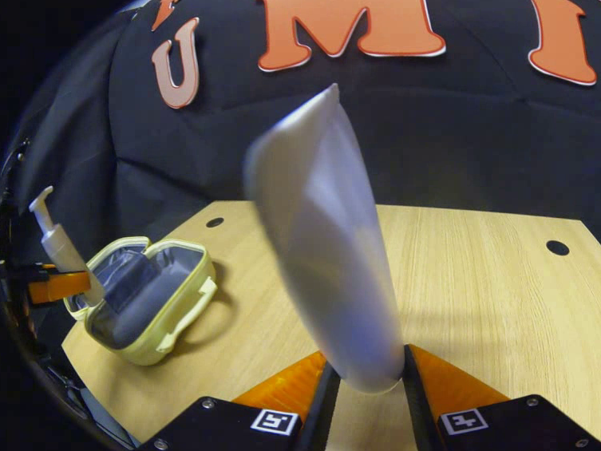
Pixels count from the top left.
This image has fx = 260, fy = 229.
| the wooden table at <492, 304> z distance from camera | 0.27 m |
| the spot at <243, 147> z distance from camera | 0.62 m |
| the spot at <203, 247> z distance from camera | 0.45 m |
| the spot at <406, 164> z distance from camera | 0.49 m |
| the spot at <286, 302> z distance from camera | 0.39 m |
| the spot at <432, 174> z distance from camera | 0.48 m |
